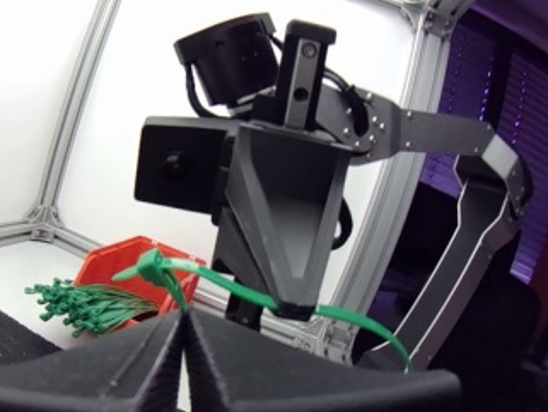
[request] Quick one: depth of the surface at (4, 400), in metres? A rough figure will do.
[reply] 0.03 m.
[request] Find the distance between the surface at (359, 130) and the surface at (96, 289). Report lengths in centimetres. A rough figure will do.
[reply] 44 cm.
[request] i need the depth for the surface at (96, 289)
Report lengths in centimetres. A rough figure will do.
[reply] 51 cm.
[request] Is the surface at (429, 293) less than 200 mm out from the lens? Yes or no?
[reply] No.
